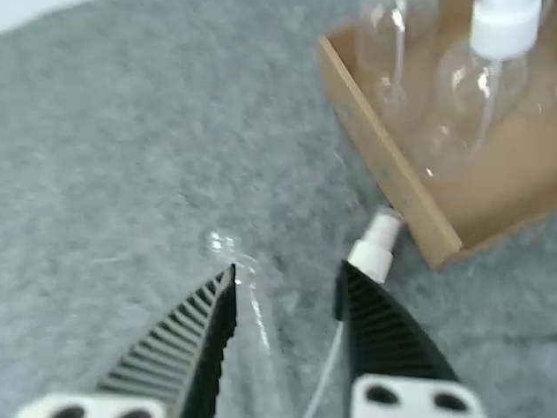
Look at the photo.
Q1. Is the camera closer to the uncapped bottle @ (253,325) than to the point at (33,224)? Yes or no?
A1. Yes.

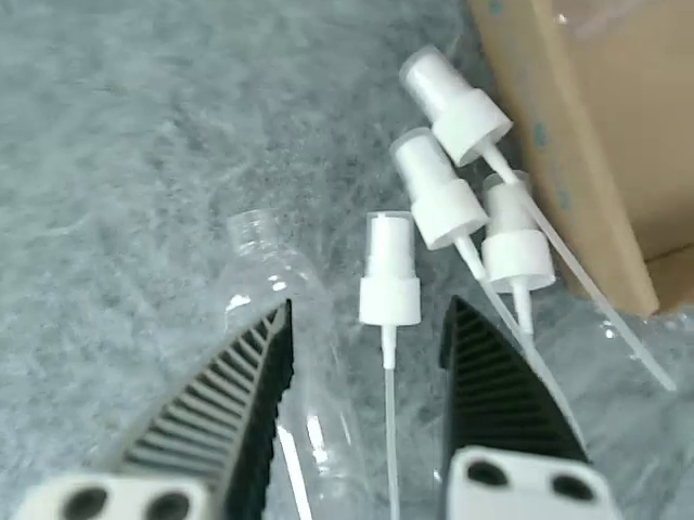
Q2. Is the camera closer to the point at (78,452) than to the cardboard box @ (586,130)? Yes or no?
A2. No.

